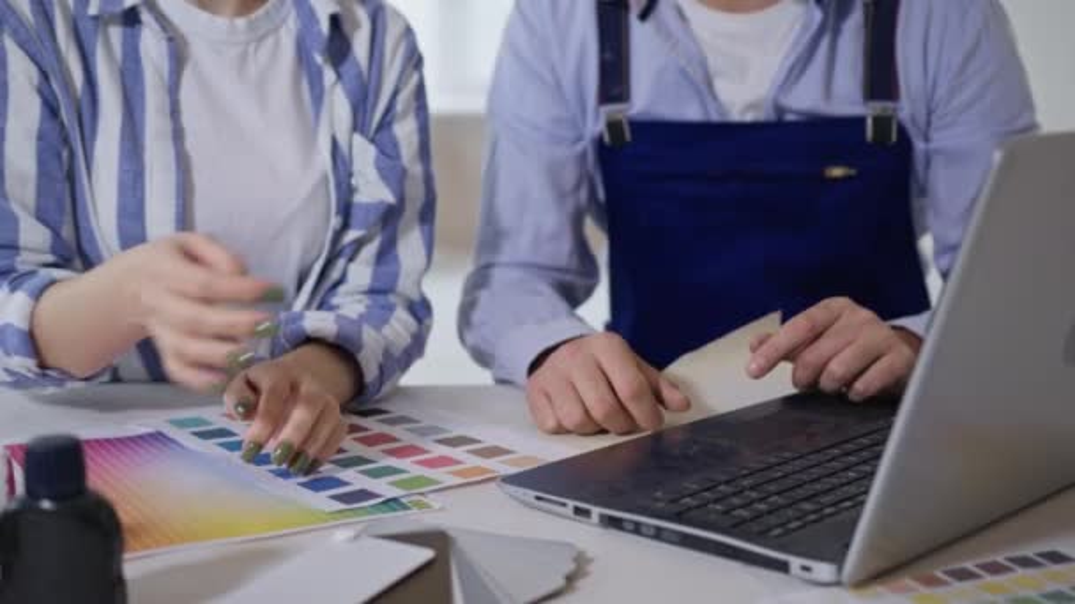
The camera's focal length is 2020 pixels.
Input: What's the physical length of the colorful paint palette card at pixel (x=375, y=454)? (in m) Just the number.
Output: 0.27
